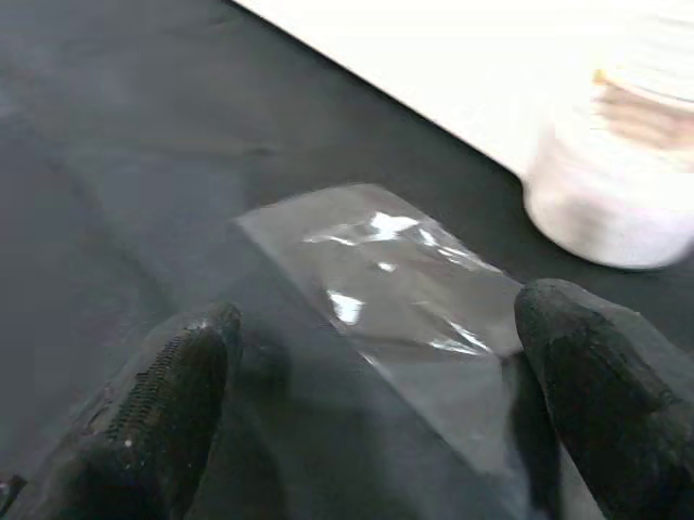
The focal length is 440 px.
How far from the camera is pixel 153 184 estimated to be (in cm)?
15.7

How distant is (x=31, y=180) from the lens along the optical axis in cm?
15.6

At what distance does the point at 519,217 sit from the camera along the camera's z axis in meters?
0.154

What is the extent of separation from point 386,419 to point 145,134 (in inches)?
5.95

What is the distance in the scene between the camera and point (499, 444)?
0.097 meters

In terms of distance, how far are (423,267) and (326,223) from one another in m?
0.035

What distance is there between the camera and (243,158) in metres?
0.170

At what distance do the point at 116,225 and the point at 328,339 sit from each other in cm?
8.2

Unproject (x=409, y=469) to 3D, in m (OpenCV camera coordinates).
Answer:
(0.011, 0.044, 0.091)

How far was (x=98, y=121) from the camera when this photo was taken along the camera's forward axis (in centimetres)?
18.4

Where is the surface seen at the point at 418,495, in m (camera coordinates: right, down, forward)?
(0.013, 0.049, 0.091)

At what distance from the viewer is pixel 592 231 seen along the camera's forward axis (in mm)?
136

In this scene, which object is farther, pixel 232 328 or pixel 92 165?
pixel 92 165

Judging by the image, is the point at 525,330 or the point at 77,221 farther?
the point at 77,221

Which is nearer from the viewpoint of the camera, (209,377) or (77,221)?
(209,377)

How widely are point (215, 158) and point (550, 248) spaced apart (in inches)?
4.91

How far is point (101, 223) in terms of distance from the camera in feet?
0.467
